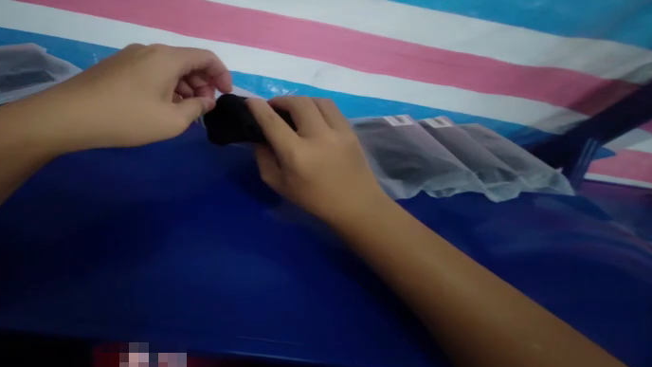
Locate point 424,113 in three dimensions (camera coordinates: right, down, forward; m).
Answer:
(0.167, -0.164, 0.576)

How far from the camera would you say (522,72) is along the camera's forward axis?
0.52 m

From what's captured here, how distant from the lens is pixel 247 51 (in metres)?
0.40

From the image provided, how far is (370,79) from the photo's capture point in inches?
19.51

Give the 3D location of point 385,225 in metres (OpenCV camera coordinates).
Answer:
(0.038, 0.037, 0.249)

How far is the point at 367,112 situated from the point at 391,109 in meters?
0.04

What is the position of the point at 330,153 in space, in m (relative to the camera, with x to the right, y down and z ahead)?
(0.003, -0.029, 0.226)

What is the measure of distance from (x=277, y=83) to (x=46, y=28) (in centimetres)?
36.2

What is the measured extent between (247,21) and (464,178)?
0.38m

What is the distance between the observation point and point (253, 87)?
0.46 meters

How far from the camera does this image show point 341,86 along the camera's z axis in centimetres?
49.1

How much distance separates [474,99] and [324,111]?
42.0cm

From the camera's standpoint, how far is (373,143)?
429mm

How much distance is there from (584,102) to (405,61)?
0.941 ft

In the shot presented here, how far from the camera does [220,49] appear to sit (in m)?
0.39

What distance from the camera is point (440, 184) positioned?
1.323ft

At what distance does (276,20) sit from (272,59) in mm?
74

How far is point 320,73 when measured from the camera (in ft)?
1.53
